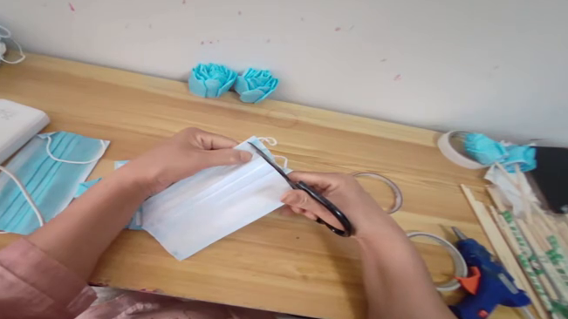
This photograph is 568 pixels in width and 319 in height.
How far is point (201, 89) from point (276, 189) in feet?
0.821

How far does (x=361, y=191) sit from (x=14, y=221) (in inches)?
14.31

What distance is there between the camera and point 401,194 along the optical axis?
430 mm

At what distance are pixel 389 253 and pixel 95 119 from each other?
399mm

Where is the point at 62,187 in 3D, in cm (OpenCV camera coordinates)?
(-25.3, 4.0, 26.3)

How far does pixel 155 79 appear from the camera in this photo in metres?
0.408

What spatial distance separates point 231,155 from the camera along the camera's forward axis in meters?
0.247

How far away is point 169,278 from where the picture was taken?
25.5 cm

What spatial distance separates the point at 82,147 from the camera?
0.986ft

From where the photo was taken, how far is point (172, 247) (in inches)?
10.42

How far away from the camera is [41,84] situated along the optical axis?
1.098 ft

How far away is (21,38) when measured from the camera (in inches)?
13.16

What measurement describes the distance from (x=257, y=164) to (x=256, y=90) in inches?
7.95

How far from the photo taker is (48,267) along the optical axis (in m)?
0.173

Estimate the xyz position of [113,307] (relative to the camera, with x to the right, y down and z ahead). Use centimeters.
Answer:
(-25.3, 29.7, 34.0)

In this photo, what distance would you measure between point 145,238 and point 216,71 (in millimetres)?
321

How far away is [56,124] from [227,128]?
0.233 m

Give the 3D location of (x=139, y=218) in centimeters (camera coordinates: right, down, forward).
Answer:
(-15.4, 8.4, 26.3)
